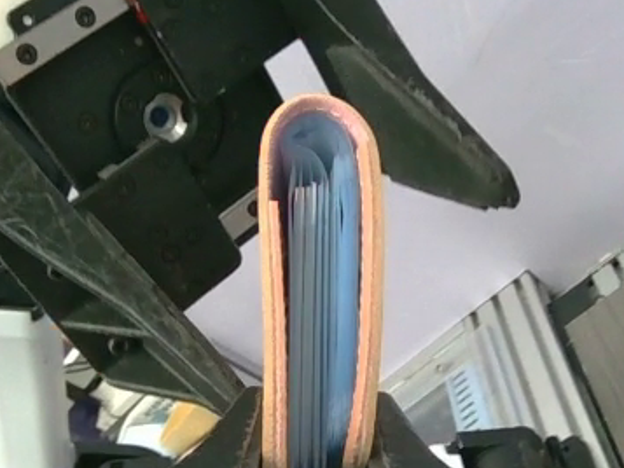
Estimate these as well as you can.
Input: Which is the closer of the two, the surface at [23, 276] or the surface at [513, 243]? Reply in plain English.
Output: Going with the surface at [23, 276].
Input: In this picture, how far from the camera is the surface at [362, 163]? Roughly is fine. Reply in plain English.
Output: Estimated at 0.13 m.
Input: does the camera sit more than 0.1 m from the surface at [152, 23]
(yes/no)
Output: yes
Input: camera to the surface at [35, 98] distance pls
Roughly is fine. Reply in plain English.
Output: I'd estimate 0.23 m.
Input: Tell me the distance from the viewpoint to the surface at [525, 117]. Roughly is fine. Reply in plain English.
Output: I'd say 0.68 m.
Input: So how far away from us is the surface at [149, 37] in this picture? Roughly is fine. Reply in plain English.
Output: I'd say 0.24 m.
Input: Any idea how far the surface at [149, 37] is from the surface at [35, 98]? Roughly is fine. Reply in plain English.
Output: I'd say 0.04 m.
